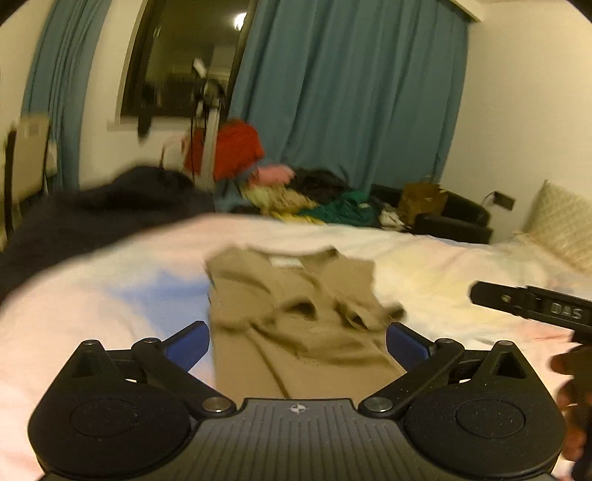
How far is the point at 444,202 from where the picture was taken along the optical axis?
64.12 inches

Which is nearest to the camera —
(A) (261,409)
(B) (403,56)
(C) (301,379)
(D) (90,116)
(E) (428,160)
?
(A) (261,409)

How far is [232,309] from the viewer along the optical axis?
391mm

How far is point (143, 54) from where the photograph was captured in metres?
1.154

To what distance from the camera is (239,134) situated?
116.1cm

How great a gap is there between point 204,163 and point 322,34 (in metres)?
1.072

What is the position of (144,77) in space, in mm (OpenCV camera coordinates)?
(-963, -1132, 1258)

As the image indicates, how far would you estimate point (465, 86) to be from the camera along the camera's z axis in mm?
1582

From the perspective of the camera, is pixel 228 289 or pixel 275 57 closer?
pixel 228 289

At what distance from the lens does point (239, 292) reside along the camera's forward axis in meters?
0.431

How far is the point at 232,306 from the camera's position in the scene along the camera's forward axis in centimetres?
39.5

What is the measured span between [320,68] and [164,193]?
53.35 inches

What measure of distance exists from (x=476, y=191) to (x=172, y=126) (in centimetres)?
206.7

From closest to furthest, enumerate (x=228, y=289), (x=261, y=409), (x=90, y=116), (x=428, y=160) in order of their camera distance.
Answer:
(x=261, y=409) < (x=228, y=289) < (x=90, y=116) < (x=428, y=160)

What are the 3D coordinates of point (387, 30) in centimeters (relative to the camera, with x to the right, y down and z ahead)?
(58.9, -149.1, 127.9)

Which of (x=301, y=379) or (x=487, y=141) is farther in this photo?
(x=487, y=141)

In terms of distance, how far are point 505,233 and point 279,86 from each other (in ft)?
5.447

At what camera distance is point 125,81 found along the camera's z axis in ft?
3.819

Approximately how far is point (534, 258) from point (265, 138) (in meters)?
1.549

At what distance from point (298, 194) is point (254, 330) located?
1132 millimetres

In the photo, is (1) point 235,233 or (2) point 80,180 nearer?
(1) point 235,233

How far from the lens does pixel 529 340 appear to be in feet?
1.597

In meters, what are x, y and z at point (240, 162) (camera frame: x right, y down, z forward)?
(-0.269, -0.447, 1.220)
